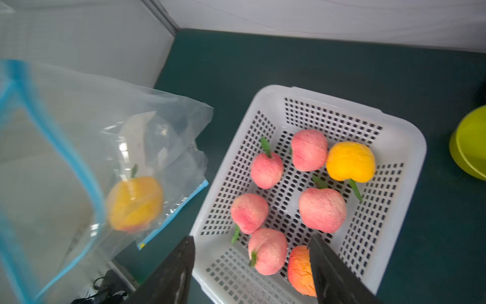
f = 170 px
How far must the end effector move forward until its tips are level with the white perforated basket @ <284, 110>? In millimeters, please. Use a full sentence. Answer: The along-axis distance from the fingertips to the white perforated basket @ <284, 110> works out to 281 millimeters.
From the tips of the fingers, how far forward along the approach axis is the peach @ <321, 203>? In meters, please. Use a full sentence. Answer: The approach-axis offset between the TCP and the peach @ <321, 203> is 0.147 meters.
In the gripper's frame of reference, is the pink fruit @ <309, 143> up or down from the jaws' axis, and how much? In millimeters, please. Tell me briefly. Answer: The gripper should go 38 millimeters down.
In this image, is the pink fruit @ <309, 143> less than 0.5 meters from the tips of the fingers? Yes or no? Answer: yes
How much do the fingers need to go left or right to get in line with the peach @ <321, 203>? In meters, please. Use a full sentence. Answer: In the left-right direction, the peach @ <321, 203> is displaced from the claw by 0.115 meters to the right.
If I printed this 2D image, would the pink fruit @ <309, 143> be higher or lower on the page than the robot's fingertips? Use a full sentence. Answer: In the 2D image, the pink fruit @ <309, 143> appears higher than the robot's fingertips.
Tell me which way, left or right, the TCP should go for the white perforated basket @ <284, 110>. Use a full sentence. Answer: Horizontally, the white perforated basket @ <284, 110> is offset from the gripper to the right.
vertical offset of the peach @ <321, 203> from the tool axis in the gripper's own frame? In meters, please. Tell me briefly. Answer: Shift 0.107 meters down.
